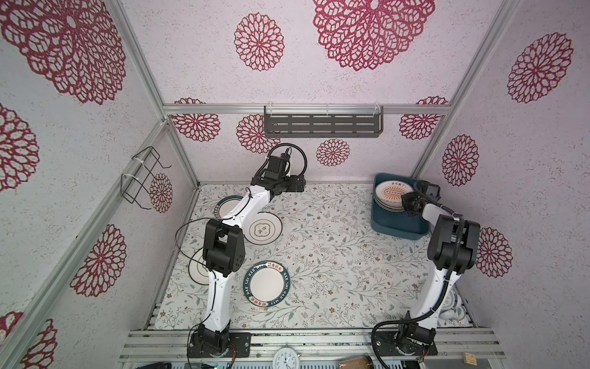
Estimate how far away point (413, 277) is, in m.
0.910
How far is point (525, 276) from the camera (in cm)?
67.8
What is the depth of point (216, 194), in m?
1.196
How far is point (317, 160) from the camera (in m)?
1.194
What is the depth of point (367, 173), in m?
1.259
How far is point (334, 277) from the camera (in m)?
0.906
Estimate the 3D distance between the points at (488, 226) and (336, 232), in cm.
54.9
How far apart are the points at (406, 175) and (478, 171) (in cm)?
40.4
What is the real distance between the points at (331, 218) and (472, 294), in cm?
61.2
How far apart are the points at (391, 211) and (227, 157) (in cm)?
84.5
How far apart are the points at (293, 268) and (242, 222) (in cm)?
42.7
